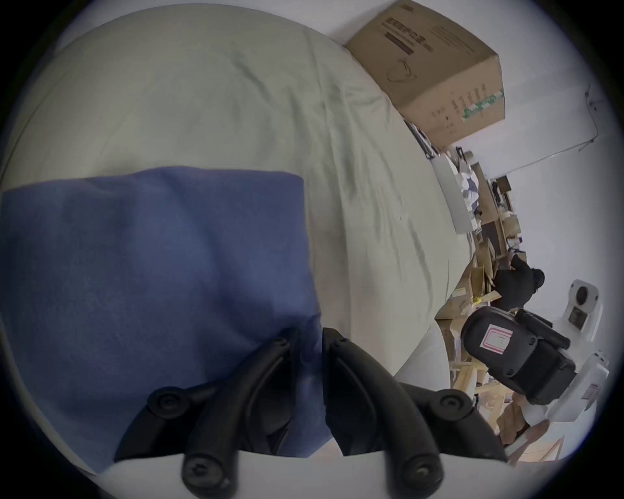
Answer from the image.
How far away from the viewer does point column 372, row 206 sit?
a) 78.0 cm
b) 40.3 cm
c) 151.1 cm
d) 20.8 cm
d

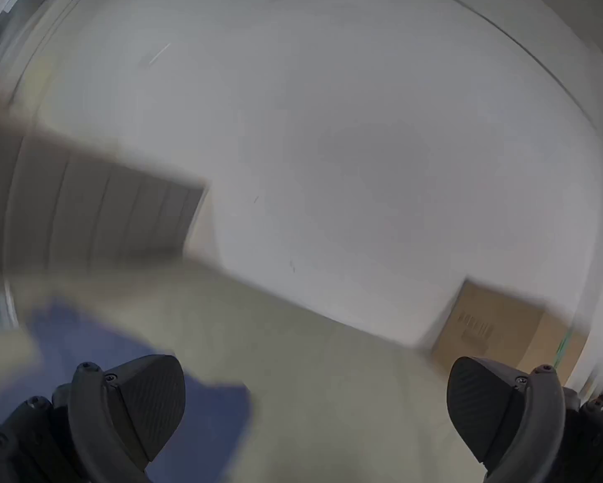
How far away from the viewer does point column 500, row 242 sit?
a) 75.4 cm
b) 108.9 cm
b

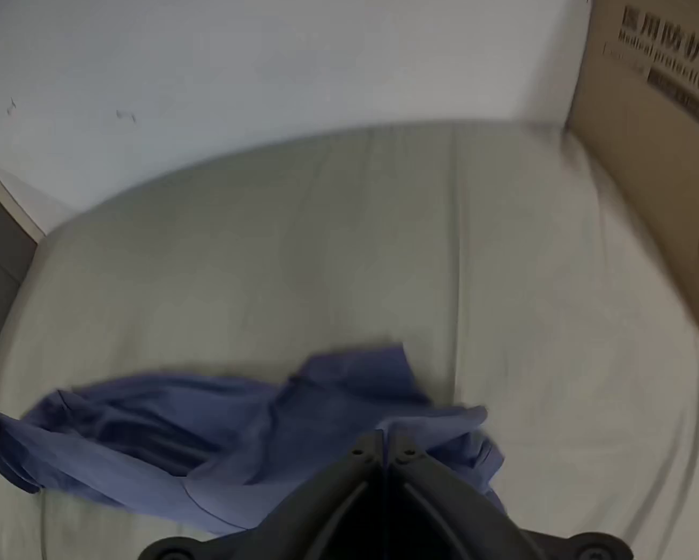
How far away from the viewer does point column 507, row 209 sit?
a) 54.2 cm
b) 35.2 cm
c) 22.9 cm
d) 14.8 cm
b

